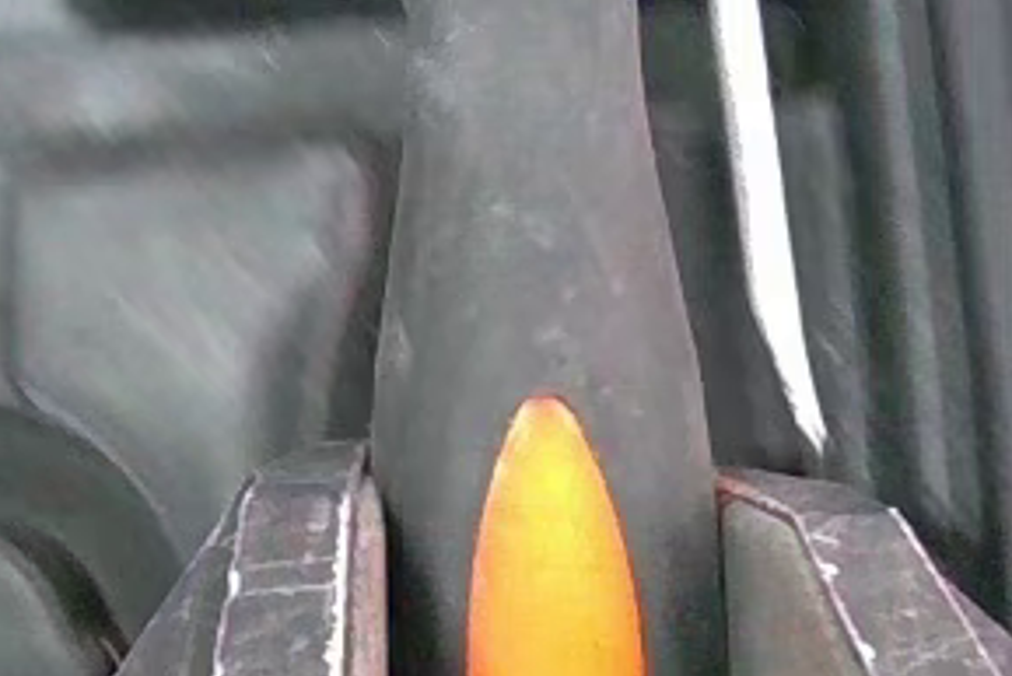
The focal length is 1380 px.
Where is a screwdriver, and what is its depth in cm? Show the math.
Position in the image: (541, 422)
Endpoints: (392, 285), (675, 266)
Size in pixels = √((675 − 392)² + (285 − 266)²) = 284 px
Real size ≈ 1.9 cm
Depth = focal length × real size ÷ size in pixels = 1380 × 1.9 ÷ 284 = 9.2 cm
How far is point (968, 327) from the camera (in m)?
0.124
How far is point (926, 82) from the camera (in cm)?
12.8
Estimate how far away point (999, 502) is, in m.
0.120
